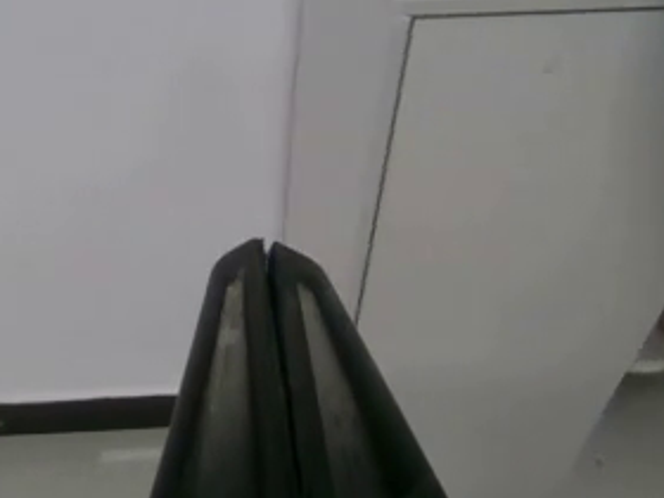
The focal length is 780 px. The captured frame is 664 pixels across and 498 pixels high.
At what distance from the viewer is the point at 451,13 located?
432 mm

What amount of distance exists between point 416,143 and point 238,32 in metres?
0.304

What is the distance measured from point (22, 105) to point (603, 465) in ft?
2.579

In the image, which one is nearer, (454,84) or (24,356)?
(454,84)

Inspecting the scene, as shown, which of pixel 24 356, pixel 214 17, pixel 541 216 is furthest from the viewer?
pixel 24 356

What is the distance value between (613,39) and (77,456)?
0.859 m

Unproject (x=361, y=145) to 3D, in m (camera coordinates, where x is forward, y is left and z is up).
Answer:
(0.537, -0.018, 0.068)

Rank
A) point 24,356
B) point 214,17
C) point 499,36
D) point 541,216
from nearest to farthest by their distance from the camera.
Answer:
point 499,36
point 541,216
point 214,17
point 24,356

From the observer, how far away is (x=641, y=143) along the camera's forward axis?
0.529 metres

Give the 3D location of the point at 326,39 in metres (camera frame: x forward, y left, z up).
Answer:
(0.610, 0.007, 0.157)

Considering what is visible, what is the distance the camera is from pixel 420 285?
0.576 m

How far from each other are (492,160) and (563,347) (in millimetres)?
226

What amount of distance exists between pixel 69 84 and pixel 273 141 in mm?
211

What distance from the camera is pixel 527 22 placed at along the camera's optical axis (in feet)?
1.468

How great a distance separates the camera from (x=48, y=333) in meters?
0.936

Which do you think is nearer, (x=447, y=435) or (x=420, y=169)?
(x=420, y=169)

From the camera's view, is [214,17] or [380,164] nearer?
[380,164]

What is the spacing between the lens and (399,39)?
0.440m

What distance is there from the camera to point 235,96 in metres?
0.766

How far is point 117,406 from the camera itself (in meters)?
1.047

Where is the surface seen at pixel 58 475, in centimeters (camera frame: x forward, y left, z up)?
(101.6, 37.4, -31.0)

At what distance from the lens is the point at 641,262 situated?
0.611 m

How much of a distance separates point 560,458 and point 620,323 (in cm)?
21.1
